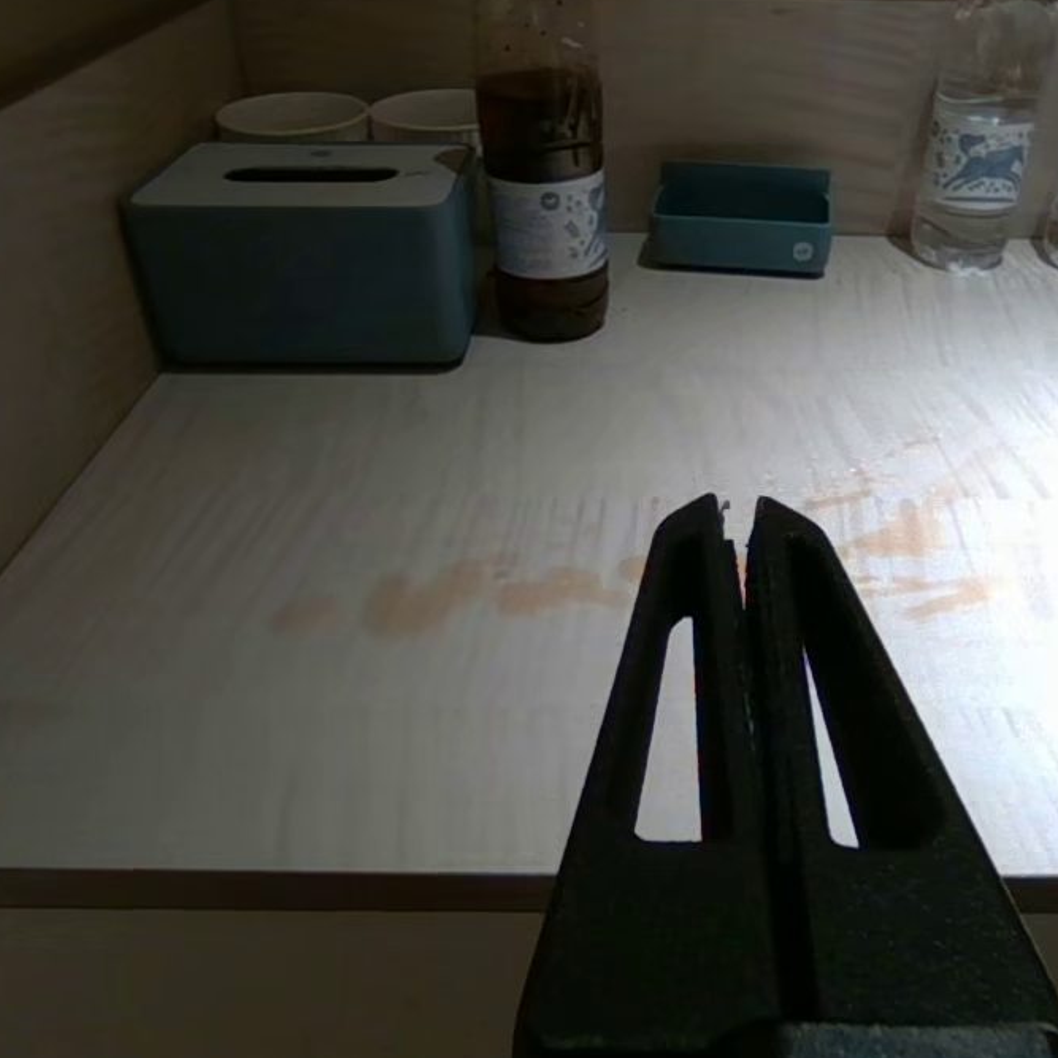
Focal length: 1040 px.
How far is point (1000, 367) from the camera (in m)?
0.573
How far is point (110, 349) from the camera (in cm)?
49.4
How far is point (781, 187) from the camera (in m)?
0.669
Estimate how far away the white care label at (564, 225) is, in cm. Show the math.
Actual size ≈ 5.6 cm
Edge pixels: (496, 228), (602, 224)
Size in pixels = sqrt((602 - 496)^2 + (228 - 224)^2) = 106 px
Depth = focal length * actual size / size in pixels = 1040 * 5.6 / 106 = 54.9 cm
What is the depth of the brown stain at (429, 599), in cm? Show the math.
Actual size ≈ 4.7 cm
Edge pixels: (364, 610), (483, 591)
Size in pixels = sqrt((483 - 364)^2 + (610 - 591)^2) = 121 px
Depth = focal length * actual size / size in pixels = 1040 * 4.7 / 121 = 40.4 cm
